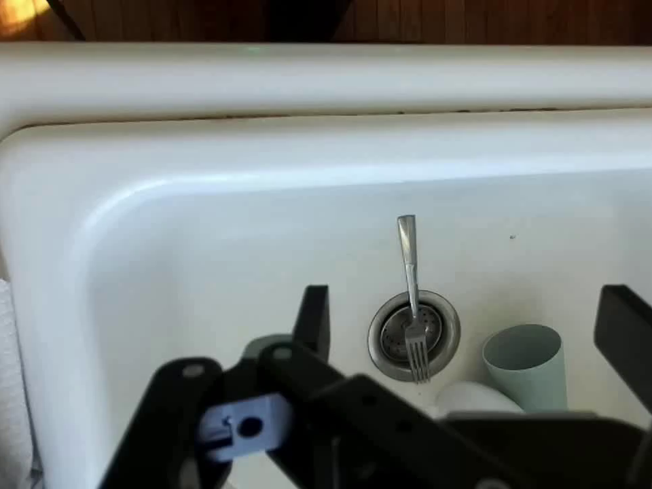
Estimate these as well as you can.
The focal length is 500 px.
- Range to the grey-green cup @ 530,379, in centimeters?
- I'd say 51 cm.
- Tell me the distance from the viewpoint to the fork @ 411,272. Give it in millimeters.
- Maybe 562 mm.
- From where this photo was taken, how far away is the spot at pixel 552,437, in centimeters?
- 9 cm.
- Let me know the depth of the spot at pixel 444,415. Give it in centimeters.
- Depth: 53 cm.
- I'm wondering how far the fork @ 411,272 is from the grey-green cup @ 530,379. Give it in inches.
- 7 in
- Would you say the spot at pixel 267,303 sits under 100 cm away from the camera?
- yes
